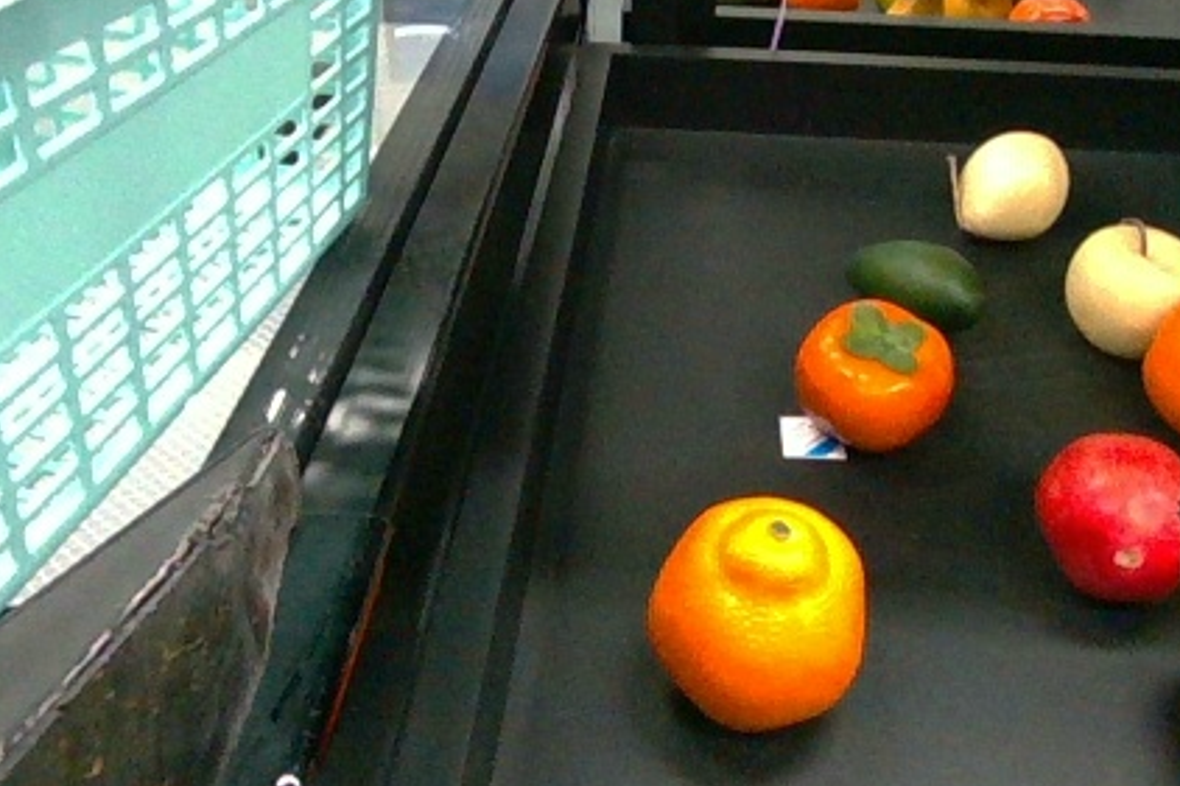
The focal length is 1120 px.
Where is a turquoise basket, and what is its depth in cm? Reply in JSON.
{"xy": [29, 202], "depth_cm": 28.8}
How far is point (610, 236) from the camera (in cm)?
81.8
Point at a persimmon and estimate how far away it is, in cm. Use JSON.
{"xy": [879, 370], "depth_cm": 59.7}
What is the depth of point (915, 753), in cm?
46.6
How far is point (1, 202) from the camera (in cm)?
27.9
